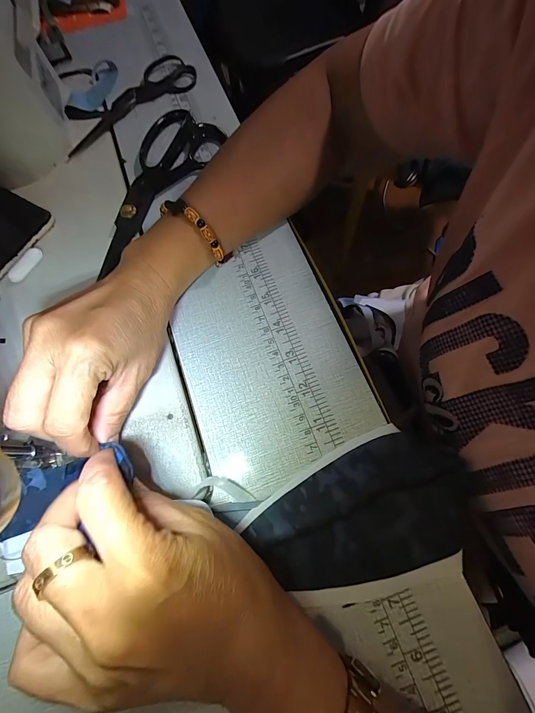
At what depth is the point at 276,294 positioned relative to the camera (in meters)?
0.239

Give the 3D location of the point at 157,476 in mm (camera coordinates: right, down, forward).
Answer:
(-73, 79, 199)

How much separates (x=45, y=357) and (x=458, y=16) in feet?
0.955

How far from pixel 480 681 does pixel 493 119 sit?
31.5 centimetres

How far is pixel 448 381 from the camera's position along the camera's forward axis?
0.215 metres

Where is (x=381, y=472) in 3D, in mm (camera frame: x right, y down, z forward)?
(68, 70, 181)

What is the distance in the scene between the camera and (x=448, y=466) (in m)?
0.188

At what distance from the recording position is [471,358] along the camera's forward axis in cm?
20.1

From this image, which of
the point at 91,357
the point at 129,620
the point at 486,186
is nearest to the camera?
the point at 129,620

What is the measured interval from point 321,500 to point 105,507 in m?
0.117

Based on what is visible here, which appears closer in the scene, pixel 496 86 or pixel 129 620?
pixel 129 620

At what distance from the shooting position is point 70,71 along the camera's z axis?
32.3 centimetres

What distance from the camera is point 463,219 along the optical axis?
0.729 ft

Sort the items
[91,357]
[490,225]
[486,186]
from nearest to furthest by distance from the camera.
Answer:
[91,357] < [490,225] < [486,186]

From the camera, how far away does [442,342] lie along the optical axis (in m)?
0.219

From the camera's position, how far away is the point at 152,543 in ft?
0.400

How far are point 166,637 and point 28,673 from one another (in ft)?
0.209

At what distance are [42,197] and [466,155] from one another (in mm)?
350

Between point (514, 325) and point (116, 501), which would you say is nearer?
point (116, 501)

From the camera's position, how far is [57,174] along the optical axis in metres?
0.288

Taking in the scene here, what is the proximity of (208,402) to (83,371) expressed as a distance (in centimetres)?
8.4

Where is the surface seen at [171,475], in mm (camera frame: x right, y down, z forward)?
(-63, 79, 200)
